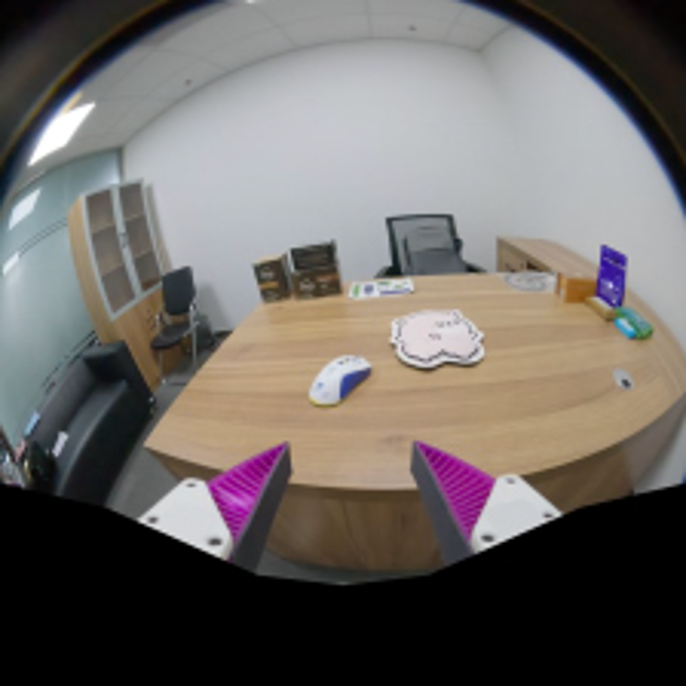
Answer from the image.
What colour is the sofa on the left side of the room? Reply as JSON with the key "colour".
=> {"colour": "black"}
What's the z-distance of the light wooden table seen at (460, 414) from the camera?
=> ~31.4 centimeters.
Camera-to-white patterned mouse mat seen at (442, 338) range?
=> ~45.3 centimeters.
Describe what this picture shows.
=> A fisheye view of an office shows a two-jawed gripper in front of a wooden desk with several items on it, with chairs, a cabinet and a sofa around the room.
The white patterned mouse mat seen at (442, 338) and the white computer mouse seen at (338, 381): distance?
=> ~20.6 centimeters.
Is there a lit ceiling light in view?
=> Yes, a bright ceiling light is visible at the upper left.
